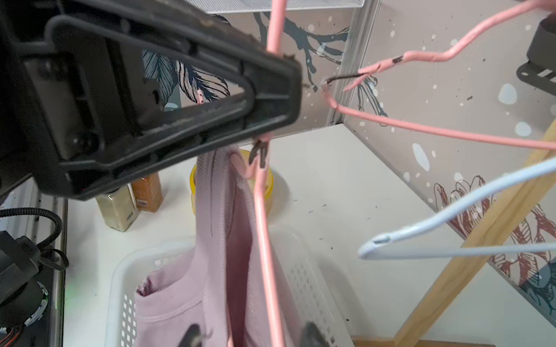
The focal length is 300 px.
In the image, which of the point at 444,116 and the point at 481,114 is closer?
the point at 481,114

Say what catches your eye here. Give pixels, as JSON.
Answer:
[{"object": "pink hanger", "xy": [266, 236]}]

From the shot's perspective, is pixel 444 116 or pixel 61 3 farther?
pixel 444 116

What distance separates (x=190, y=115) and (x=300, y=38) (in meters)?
0.70

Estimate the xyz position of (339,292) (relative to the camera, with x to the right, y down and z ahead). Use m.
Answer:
(0.098, 0.184, 0.515)

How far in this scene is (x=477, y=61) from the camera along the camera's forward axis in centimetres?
59.4

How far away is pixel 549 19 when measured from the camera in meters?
0.37

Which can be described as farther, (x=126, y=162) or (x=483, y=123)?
(x=483, y=123)

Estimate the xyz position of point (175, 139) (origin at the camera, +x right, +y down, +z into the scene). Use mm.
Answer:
(-34, -10, 95)

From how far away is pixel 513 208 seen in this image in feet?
0.91

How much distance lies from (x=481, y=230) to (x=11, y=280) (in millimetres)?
516

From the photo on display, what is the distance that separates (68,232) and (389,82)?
767 mm

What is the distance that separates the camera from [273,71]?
0.273 feet

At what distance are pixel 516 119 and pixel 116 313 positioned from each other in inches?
27.06

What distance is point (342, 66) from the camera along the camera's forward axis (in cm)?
84.1

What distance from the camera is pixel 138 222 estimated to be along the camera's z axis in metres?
0.55

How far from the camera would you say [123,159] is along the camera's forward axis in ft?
0.31

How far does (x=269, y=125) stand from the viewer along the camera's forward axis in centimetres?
9.1
